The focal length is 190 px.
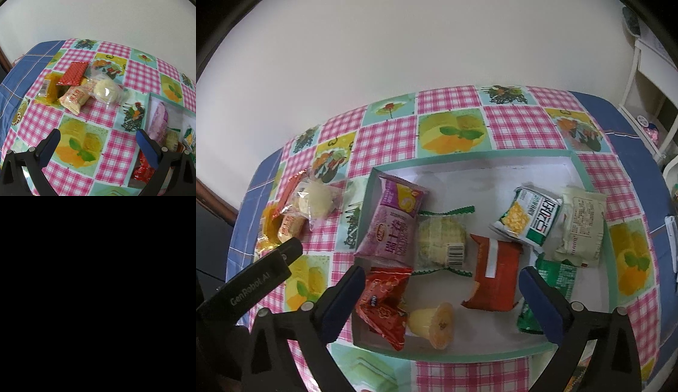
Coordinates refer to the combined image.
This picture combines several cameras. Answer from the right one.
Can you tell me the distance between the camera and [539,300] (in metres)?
0.076

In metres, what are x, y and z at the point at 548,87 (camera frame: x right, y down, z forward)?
(0.258, -0.298, 0.312)

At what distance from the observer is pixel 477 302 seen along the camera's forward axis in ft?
0.500

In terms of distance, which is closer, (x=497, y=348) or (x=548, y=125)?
(x=497, y=348)

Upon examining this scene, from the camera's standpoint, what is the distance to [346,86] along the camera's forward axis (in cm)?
30.9

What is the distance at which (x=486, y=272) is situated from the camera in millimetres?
162

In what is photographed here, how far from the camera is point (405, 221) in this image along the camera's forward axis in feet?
0.628

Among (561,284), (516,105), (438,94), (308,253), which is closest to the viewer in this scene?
(561,284)

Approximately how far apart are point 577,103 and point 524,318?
448mm

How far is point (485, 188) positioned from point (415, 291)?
149 millimetres

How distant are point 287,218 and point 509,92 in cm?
48.3

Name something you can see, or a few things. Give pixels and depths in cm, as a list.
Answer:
- plain white wall (407, 54): 26.6 cm

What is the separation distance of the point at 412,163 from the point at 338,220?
13.9cm

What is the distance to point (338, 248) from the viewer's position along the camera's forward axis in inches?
9.06

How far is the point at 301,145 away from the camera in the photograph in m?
0.354

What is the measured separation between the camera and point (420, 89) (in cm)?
34.1

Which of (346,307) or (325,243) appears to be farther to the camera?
(325,243)

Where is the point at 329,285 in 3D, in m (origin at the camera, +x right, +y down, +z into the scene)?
(-0.153, 0.101, 0.208)
